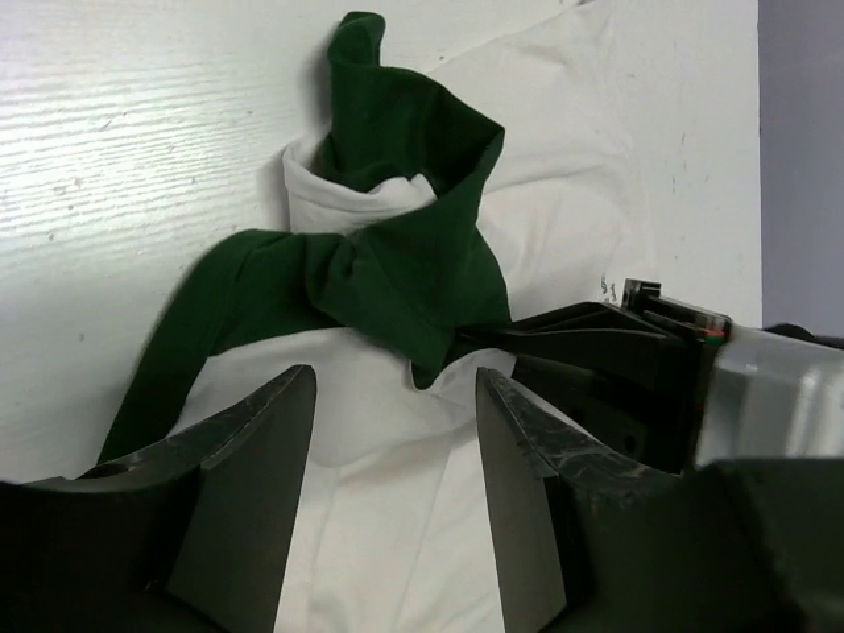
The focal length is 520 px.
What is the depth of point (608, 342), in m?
0.219
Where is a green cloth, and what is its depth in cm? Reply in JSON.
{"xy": [414, 277], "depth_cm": 25.0}
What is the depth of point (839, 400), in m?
0.137
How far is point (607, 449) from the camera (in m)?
0.089
